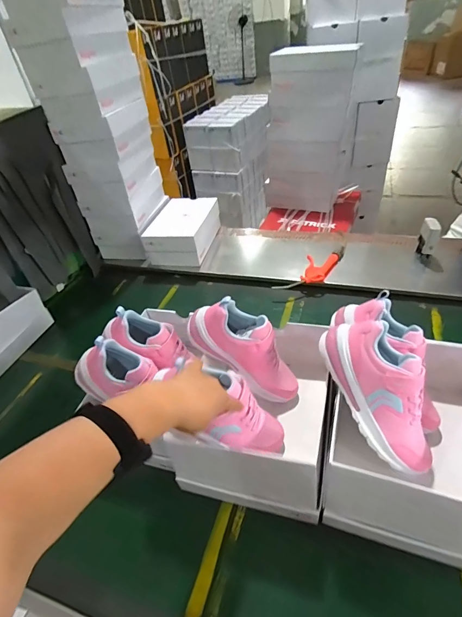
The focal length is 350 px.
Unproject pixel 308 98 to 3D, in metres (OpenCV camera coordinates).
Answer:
(0.296, -0.800, 1.329)

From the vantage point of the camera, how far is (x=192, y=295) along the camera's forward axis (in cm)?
102.3

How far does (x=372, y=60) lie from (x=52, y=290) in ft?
5.301

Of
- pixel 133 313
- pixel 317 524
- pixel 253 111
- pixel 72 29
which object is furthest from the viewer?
pixel 253 111

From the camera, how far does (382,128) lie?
181.4 cm

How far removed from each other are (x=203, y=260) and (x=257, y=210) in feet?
5.103

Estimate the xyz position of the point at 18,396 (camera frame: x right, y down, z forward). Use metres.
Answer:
(-0.485, 0.202, 0.795)

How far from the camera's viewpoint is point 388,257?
1.048 m

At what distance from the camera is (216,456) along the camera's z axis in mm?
554

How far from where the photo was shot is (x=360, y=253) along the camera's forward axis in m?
1.084

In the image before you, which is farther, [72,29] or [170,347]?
[72,29]

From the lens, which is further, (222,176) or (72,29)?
(222,176)

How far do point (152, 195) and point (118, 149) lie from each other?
0.764ft

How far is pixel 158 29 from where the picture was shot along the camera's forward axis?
1970 millimetres

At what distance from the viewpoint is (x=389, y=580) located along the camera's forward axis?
18.81 inches

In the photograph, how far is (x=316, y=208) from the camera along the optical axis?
1.532m

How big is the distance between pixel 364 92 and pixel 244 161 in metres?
0.851

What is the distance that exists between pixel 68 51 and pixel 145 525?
39.15 inches

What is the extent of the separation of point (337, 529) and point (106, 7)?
4.001ft

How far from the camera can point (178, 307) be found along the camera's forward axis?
0.991m

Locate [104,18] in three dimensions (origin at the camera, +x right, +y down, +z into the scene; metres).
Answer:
(-0.313, -0.714, 0.858)

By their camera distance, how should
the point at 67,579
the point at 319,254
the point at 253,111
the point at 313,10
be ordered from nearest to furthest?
the point at 67,579, the point at 319,254, the point at 313,10, the point at 253,111

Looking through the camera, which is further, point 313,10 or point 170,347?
point 313,10
